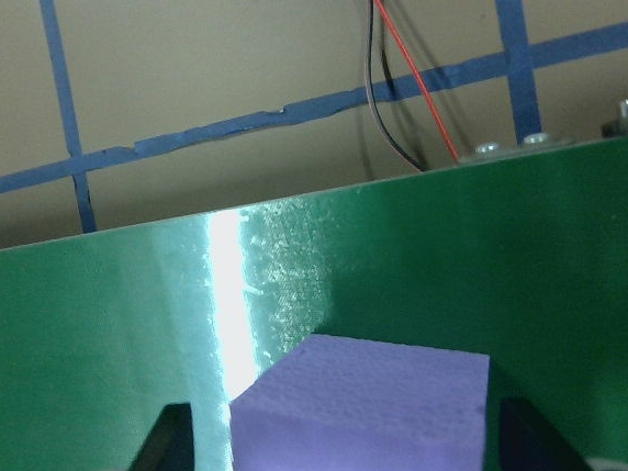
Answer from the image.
- How much is the distance from the point at (212, 311) to the purple block seen at (357, 415)?
- My estimate is 3 inches.
- Which is closer to where the photo was taken from, the purple block seen at (357, 415) or the point at (212, 311)?
- The purple block seen at (357, 415) is the nearer one.
- I'd like the distance from the camera to the point at (270, 324).
- It's about 7 inches away.
- camera to the point at (504, 159) distance pls
- Close to 6 inches.
- Which has more distance from the camera: the point at (292, 262) or the point at (289, 413)?
- The farther one is the point at (292, 262).
- Does the gap between the lens and the point at (64, 55) exceed 7.4 inches? Reply YES or NO.
- YES
- Q: distance between the point at (292, 262) and the point at (64, 55)?
- Straight line: 8 inches.
